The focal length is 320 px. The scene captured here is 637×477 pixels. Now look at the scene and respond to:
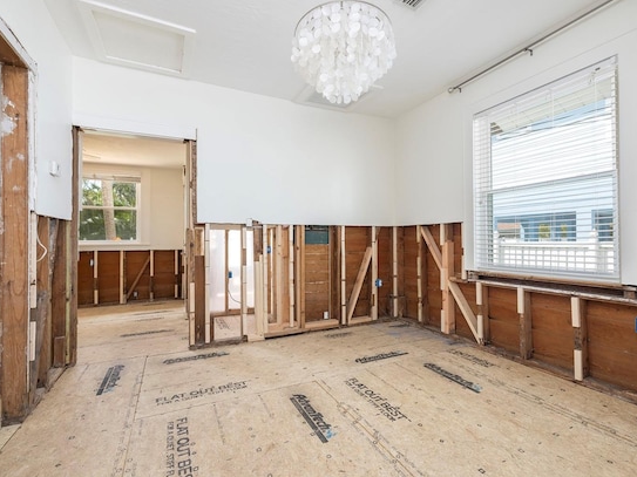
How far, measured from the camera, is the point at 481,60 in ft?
10.6

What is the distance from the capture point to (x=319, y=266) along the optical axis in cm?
448

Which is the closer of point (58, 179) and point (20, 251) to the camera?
point (20, 251)

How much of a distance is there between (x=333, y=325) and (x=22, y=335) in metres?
3.13

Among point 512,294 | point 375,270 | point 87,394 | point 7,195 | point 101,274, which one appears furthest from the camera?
point 101,274

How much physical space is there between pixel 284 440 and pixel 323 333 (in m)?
2.27

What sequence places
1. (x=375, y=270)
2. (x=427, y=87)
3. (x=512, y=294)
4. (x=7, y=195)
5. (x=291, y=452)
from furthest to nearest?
(x=375, y=270)
(x=427, y=87)
(x=512, y=294)
(x=7, y=195)
(x=291, y=452)

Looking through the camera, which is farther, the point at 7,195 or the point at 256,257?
the point at 256,257

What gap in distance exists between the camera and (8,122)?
2.16 m

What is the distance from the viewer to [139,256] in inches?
267

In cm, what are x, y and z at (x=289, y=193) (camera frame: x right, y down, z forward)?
(-38, -59, 424)

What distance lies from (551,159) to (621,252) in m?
0.97

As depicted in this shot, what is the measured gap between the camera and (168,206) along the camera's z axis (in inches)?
284

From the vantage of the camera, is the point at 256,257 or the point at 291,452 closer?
the point at 291,452

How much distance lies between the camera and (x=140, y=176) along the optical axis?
7061mm

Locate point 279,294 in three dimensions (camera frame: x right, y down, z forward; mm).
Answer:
(-505, 746, 4218)

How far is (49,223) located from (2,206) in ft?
2.01

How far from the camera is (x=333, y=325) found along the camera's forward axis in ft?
14.3

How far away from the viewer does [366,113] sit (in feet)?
15.3

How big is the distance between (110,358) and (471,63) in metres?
4.86

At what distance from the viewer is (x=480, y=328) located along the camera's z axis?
3.47m

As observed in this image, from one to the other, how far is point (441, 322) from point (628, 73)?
2.94 meters

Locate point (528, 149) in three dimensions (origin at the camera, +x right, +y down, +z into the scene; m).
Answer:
(2.05, -0.87, 3.04)
